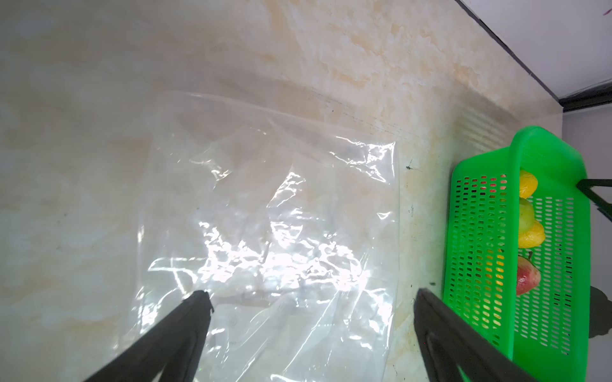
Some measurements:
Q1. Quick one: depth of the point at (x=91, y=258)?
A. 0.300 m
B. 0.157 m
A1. B. 0.157 m

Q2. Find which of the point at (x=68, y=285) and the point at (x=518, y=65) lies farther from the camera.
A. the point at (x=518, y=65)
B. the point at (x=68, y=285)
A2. A. the point at (x=518, y=65)

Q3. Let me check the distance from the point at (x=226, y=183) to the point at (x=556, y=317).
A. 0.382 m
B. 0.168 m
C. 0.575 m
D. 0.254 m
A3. C. 0.575 m

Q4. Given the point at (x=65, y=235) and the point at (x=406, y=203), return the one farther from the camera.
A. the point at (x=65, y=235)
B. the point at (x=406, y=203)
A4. B. the point at (x=406, y=203)

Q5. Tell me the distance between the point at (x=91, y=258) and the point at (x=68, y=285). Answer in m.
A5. 0.020 m

